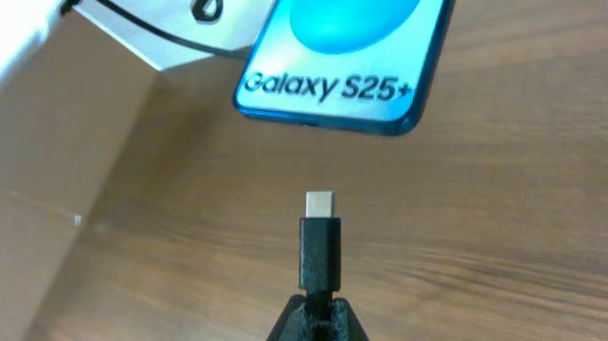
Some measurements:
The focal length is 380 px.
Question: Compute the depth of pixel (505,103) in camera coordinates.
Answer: 41.1 centimeters

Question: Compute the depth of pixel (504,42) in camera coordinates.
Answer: 44.8 centimeters

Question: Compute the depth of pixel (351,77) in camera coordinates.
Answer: 13.1 centimeters

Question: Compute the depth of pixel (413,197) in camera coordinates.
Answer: 42.3 centimeters

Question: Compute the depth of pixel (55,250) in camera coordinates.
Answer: 81.8 centimeters

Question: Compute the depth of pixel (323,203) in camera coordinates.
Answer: 10.1 centimeters

